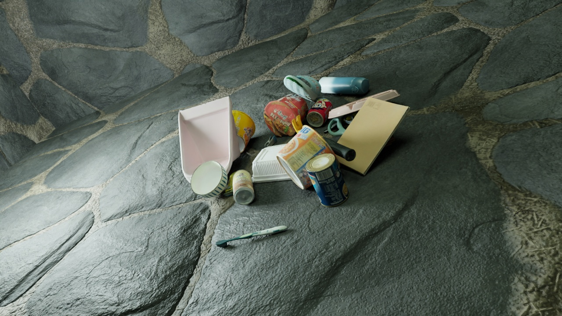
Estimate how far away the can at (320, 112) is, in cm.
138.0
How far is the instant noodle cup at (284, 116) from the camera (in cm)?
141.4
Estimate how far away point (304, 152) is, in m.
1.017
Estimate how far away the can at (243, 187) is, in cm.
116.4
